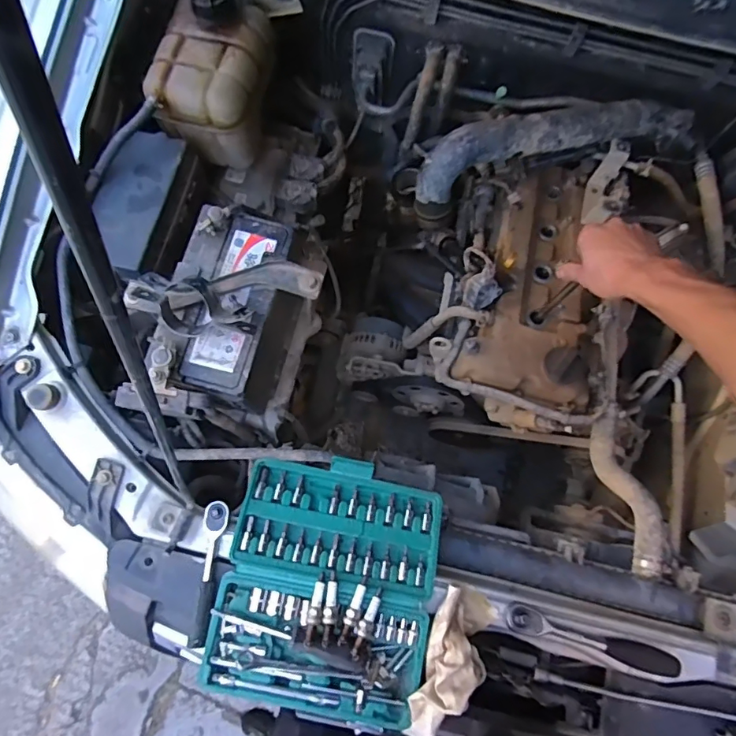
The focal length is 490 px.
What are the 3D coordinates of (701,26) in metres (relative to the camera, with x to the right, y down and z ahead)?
(0.433, -0.443, 0.637)

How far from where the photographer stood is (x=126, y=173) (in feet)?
2.211

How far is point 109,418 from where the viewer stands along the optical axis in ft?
1.966

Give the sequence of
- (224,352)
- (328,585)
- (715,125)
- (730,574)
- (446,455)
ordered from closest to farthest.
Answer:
(328,585)
(224,352)
(715,125)
(730,574)
(446,455)

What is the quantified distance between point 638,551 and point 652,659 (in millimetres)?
126

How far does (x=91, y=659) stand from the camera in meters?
1.382

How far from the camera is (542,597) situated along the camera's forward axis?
0.592m

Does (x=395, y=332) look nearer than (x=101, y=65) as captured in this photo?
No

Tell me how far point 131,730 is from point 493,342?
1455mm

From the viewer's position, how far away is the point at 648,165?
817 millimetres

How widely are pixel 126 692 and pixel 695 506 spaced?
1509 millimetres

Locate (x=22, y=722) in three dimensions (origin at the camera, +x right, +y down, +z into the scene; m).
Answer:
(-0.945, 0.971, 1.344)

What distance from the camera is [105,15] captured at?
65.4 cm

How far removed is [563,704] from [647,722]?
0.312ft

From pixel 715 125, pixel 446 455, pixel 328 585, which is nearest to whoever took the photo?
pixel 328 585

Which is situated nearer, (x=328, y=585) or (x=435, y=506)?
(x=328, y=585)

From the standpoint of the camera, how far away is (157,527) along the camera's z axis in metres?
0.574

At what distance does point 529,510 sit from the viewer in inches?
31.30

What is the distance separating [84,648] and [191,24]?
1.563 meters

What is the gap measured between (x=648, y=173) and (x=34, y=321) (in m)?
0.946

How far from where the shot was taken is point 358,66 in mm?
857

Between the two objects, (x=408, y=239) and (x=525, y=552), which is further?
(x=408, y=239)

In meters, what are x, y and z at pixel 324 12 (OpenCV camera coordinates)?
(-0.070, -0.571, 0.788)
